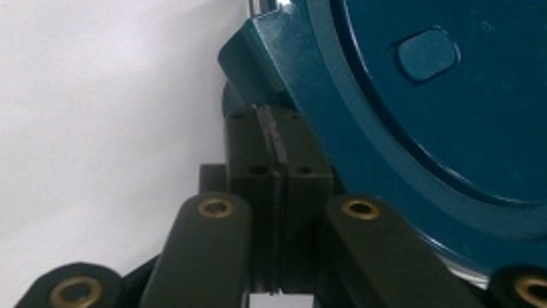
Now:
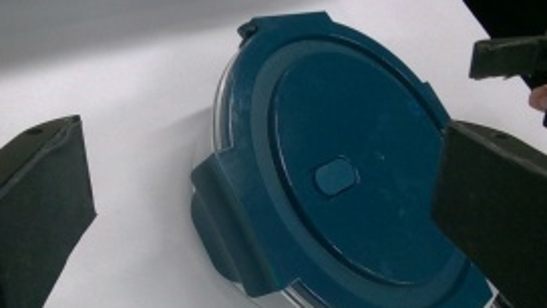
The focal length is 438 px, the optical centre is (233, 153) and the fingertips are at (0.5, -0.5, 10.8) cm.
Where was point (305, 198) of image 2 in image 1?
[385, 85]
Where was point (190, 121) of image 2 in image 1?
[223, 1]
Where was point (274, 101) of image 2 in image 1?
out of view
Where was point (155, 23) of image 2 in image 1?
out of view
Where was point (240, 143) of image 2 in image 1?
[288, 5]
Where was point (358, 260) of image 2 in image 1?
[459, 171]
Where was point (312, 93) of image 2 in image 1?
out of view
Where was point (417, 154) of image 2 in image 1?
[537, 26]
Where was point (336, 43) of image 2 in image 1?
out of view
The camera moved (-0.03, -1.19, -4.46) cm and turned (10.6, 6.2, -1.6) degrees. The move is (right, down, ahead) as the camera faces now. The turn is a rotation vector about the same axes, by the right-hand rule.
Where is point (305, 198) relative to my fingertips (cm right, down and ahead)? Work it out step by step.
In image 1: (385, 85)
Lens distortion: small
Without the rotation = (385, 85) rotated by (-10.6, -6.2, 1.6) degrees = (333, 171)
Disparity in x = 333 - 305 = 28 px
Pixels from centre = 333 - 233 = 100 px
Depth = (focal length × move right - pixels from centre × move ahead) / disparity = (438 × (-0.03) - 100 × (-4.46)) / 28 = (-13.14 - (-446)) / 28 = 432.86 / 28 = 15.5 cm
Right of the camera = (x - centre x) × depth / focal length = (305 - 233) × 15.5 / 438 = 2.5 cm
Down from the camera = (y - centre y) × depth / focal length = (198 - 153) × 15.5 / 438 = 1.6 cm
Offset = (right, down, depth) - fingertips = (2.5, 1.6, 15.5) - (0.5, -0.5, 10.8) = (2.0, 2.1, 4.7) cm
Between the fingers? no
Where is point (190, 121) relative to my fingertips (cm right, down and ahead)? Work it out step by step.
In image 1: (223, 1)
Lens distortion: small
Without the rotation = (223, 1) rotated by (-10.6, -6.2, 1.6) degrees = (180, 86)
Disparity in y = 86 - 121 = -35 px
Pixels from centre = 86 - 153 = -67 px
Depth = (focal length × move down - pixels from centre × move ahead) / disparity = (438 × (-1.19) - (-67) × (-4.46)) / (-35) = (-521.22 - 298.82) / (-35) = -820.04 / (-35) = 23.4 cm
Right of the camera = (x - centre x) × depth / focal length = (190 - 233) × 23.4 / 438 = -2.3 cm
Down from the camera = (y - centre y) × depth / focal length = (121 - 153) × 23.4 / 438 = -1.7 cm
Offset = (right, down, depth) - fingertips = (-2.3, -1.7, 23.4) - (0.5, -0.5, 10.8) = (-2.8, -1.2, 12.6) cm
Between the fingers? no
